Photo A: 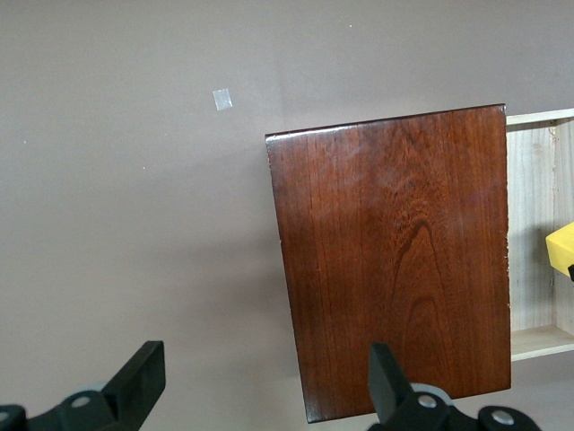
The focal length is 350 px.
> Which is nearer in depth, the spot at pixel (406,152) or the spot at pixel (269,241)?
spot at pixel (406,152)
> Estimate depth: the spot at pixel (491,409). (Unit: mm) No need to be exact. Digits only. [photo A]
99
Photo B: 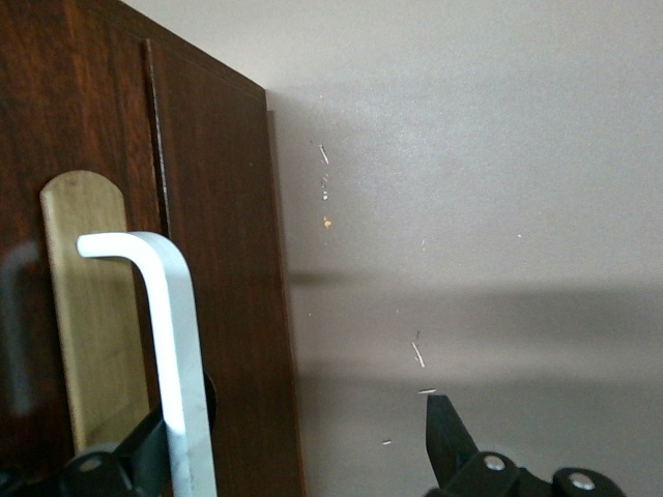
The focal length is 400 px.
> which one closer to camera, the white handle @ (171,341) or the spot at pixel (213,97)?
white handle @ (171,341)
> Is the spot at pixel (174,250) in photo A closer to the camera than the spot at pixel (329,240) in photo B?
No.
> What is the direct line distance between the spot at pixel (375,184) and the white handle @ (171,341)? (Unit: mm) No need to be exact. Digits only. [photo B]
168
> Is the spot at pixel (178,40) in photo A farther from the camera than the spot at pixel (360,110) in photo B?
Yes.
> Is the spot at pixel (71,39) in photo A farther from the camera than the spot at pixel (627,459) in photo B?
Yes.
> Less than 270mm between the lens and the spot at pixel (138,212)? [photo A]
No.
